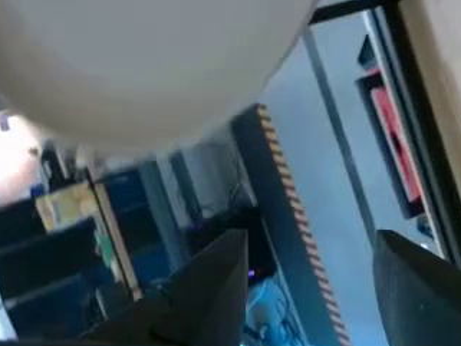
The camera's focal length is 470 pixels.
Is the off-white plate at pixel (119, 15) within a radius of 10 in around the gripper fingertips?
Yes
